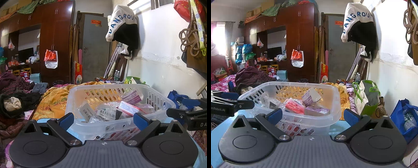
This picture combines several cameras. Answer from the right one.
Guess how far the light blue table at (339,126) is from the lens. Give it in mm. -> Roughly 304 mm
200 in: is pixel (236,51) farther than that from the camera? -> No
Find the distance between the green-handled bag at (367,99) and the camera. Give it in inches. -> Roughly 24 in
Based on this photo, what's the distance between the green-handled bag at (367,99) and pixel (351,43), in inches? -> Roughly 86 in
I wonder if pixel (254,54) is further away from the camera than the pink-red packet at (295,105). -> Yes
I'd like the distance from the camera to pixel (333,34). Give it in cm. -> Roughly 229 cm
